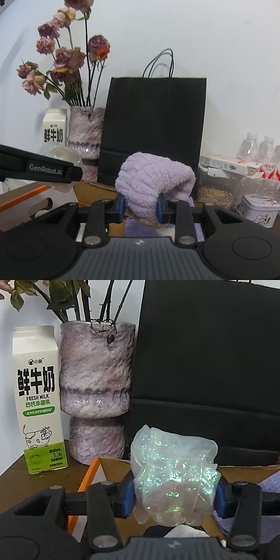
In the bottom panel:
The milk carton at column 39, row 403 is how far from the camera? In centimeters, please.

Close to 30.8 cm.

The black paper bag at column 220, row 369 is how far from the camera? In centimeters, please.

Close to 33.6 cm.

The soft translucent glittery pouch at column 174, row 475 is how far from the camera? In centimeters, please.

Close to 12.3 cm.

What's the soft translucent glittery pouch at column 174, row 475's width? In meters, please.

About 0.047 m.

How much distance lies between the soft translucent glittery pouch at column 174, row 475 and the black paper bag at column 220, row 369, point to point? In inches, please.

That's roughly 9.6 in.

